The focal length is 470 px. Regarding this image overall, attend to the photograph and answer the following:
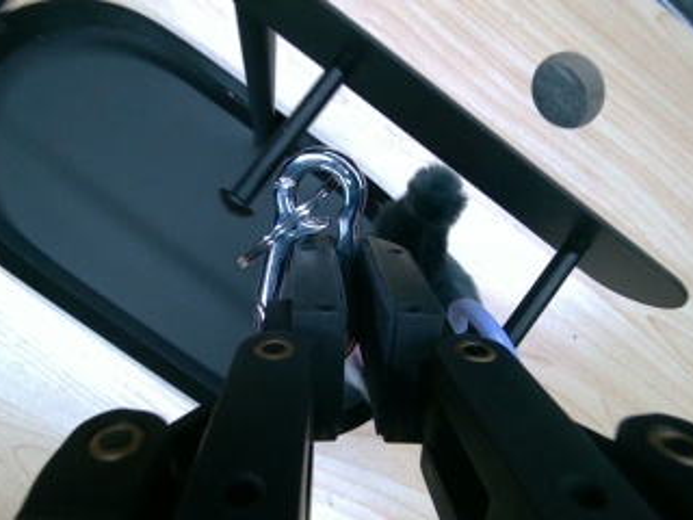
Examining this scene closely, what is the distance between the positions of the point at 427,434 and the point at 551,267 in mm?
52

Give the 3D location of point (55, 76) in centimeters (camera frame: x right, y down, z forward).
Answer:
(-17.0, -10.7, 26.1)

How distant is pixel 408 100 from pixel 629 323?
0.957ft

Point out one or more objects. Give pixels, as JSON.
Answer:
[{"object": "keychain", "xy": [306, 213]}]

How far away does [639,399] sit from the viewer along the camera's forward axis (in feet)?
1.063

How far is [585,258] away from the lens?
0.378 feet

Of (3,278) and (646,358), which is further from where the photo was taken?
(646,358)

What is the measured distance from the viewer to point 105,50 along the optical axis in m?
0.265

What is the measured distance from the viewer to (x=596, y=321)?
12.59 inches

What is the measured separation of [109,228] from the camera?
0.266m

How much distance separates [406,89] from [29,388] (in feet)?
0.908

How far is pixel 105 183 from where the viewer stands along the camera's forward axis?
26.6 centimetres

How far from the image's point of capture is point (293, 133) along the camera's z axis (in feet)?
0.347

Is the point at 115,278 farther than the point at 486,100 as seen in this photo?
No

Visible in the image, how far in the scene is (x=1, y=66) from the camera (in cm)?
25.3

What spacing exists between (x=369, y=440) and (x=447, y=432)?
23.6cm

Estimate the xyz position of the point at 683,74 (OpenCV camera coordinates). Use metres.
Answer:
(0.223, -0.123, 0.330)

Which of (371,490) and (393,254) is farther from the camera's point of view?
(371,490)
